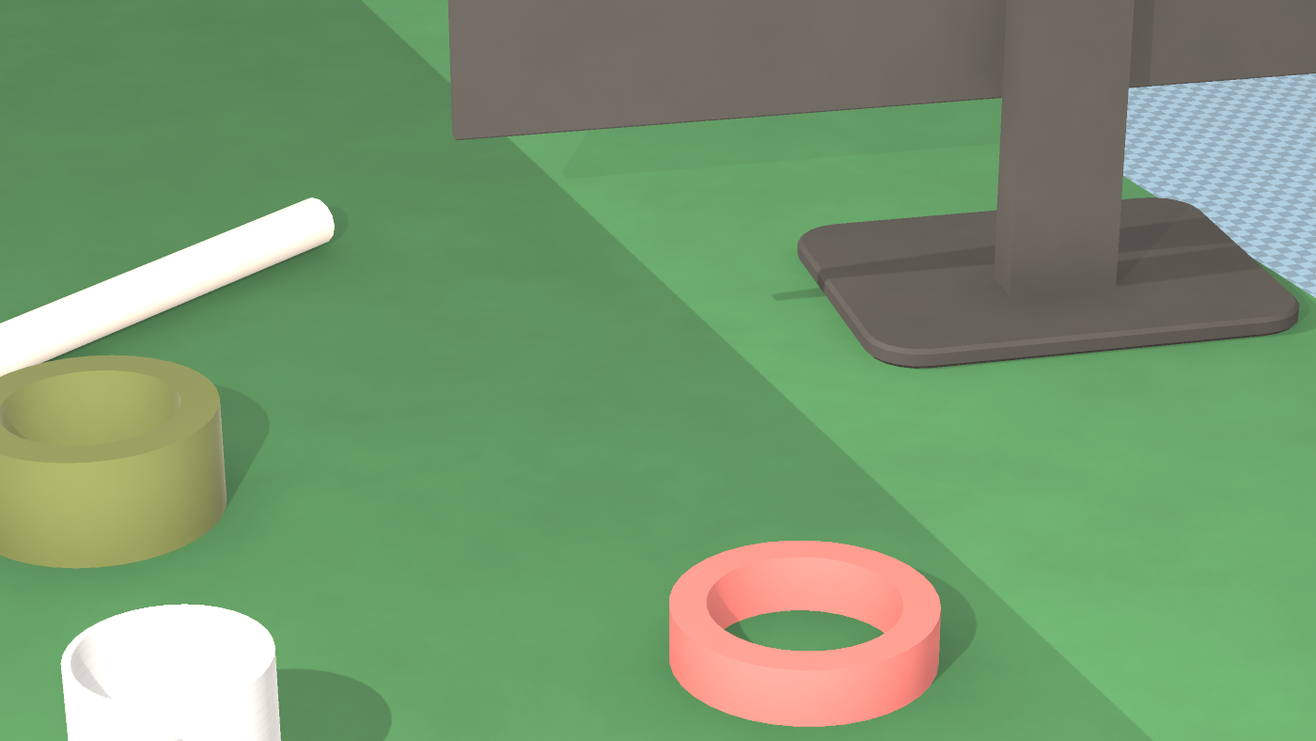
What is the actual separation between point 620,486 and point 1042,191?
0.941 feet

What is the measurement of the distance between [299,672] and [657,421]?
0.873 ft

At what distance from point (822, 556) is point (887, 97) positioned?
32.8cm

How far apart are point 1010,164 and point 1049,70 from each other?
52mm

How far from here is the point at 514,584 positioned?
1.221 meters

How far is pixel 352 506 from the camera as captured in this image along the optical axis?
1.286 metres

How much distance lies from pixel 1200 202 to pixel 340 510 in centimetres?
247.2

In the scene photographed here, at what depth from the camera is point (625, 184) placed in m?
1.643

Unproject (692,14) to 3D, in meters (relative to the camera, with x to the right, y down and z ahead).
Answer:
(0.016, -0.167, 1.404)

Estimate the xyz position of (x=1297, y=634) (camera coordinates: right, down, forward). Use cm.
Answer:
(25.2, 10.4, 118.1)

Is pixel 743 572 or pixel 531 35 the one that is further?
pixel 531 35

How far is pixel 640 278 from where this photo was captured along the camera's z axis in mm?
1519

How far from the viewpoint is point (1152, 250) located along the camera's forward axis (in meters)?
1.526

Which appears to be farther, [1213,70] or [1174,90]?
[1174,90]

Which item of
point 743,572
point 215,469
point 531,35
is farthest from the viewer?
point 531,35

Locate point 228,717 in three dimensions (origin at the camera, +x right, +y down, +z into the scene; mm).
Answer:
(-140, 113, 977)

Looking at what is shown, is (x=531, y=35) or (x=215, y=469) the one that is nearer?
(x=215, y=469)

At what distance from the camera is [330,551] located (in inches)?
49.11

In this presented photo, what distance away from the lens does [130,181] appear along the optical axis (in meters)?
1.651

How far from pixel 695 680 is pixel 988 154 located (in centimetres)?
62.5

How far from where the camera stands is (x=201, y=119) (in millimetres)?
1743

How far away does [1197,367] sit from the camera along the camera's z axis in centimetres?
141.7

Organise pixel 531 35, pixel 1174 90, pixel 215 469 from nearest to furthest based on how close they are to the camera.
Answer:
pixel 215 469
pixel 531 35
pixel 1174 90
